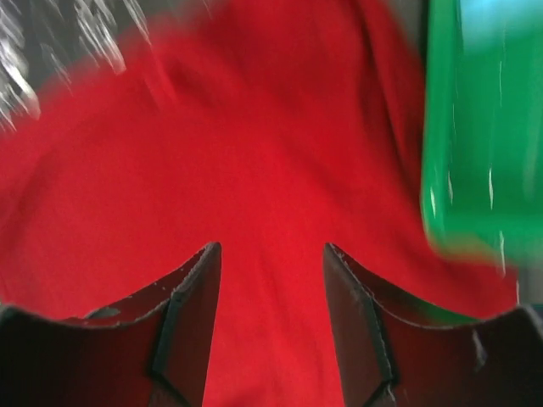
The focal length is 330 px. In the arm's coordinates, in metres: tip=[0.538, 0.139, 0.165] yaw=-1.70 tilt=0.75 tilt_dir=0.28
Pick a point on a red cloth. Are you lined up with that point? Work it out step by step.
Red cloth: pixel (263, 136)
Where the gripper would land, going straight down: (332, 197)
Error right in the image ≈ -0.061 m
Error up in the image ≈ 0.052 m
Image right, in the arm's axes = (cos(yaw), sin(yaw)) = (cos(-1.70), sin(-1.70)) = (-0.129, -0.992)
Image up, in the arm's axes = (-sin(yaw), cos(yaw)) = (0.992, -0.129)
Move = error right · image right + error up · image up = -0.061 · (-0.129, -0.992) + 0.052 · (0.992, -0.129) = (0.059, 0.054) m
Goal = tip + move = (0.538, 0.139) + (0.059, 0.054) = (0.597, 0.193) m
Length of the move = √(0.059² + 0.054²) = 0.080 m
Lined up (within 0.02 m)? 0.080 ≥ 0.02, so no
